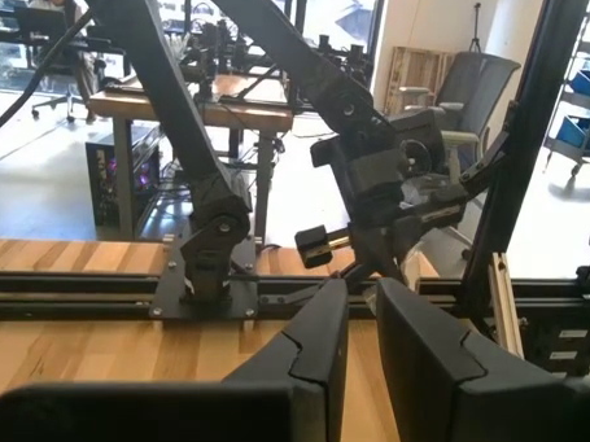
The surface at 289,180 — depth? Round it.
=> 3.30 metres
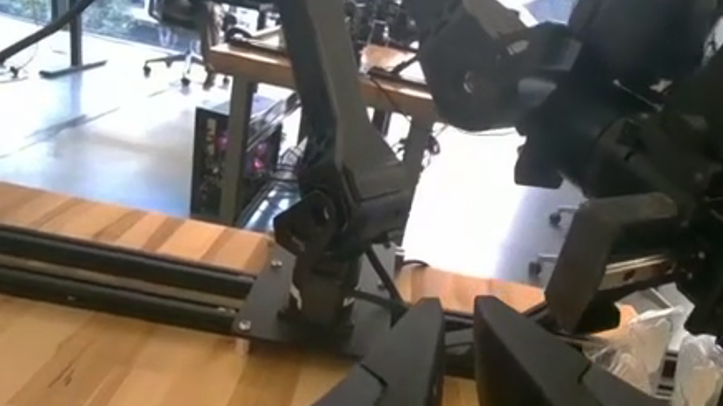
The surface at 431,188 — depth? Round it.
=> 3.20 metres
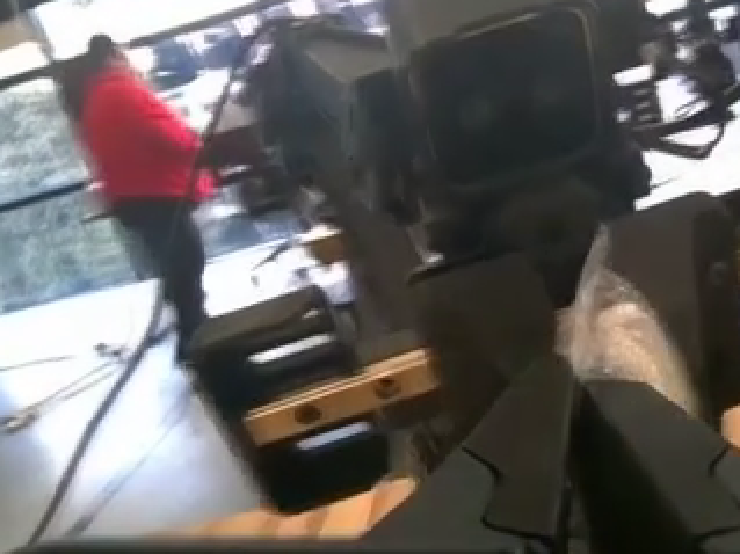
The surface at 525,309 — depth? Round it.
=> 0.16 metres
